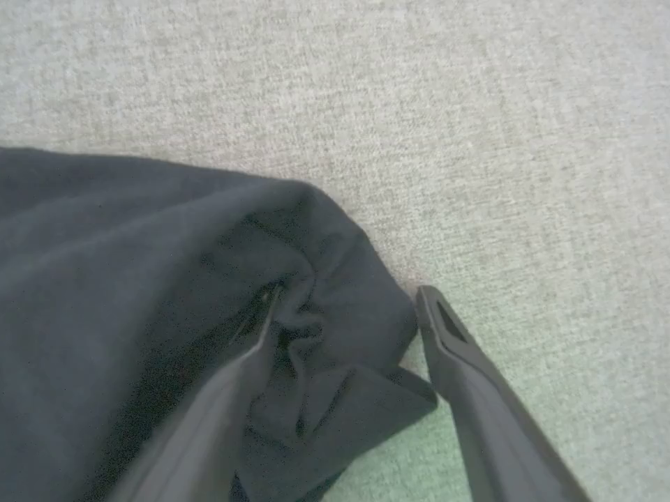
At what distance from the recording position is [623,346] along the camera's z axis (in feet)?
0.352

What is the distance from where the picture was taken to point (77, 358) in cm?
7.9

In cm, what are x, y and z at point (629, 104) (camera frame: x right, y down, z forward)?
(11.0, -5.5, 12.1)

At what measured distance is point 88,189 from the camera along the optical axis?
0.091 metres

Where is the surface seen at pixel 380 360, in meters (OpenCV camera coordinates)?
(0.012, 0.031, 0.095)

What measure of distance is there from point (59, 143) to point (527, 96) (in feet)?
0.478

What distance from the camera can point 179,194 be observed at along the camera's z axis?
0.093 metres

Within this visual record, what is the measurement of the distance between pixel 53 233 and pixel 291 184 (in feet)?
0.195

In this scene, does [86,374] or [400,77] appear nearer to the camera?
[86,374]

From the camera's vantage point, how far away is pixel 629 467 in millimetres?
104

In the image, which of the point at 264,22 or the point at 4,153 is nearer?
the point at 4,153

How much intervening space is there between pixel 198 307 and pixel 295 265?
1.07 inches

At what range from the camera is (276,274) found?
97mm

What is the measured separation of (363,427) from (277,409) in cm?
2.4

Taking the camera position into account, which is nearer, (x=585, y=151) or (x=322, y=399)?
(x=322, y=399)

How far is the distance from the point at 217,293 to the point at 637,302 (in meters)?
0.134

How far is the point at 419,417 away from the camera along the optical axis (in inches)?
3.72

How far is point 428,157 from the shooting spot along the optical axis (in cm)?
10.7

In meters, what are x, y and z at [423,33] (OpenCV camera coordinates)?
(0.030, -0.073, 0.114)

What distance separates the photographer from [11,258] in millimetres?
83

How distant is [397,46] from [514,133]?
49mm
